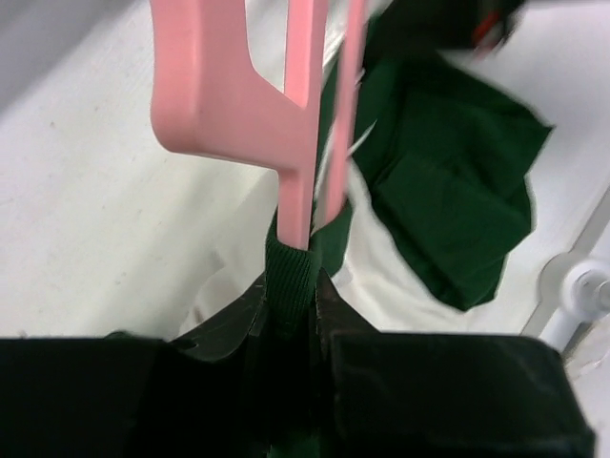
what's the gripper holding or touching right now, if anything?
The gripper is pinching dark green ribbed fabric.
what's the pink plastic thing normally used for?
It looks like a hanger, which is used for hanging up clothes.
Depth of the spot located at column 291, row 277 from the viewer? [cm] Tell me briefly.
10.4 cm from the camera.
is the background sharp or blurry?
Blurry, especially toward the right side.
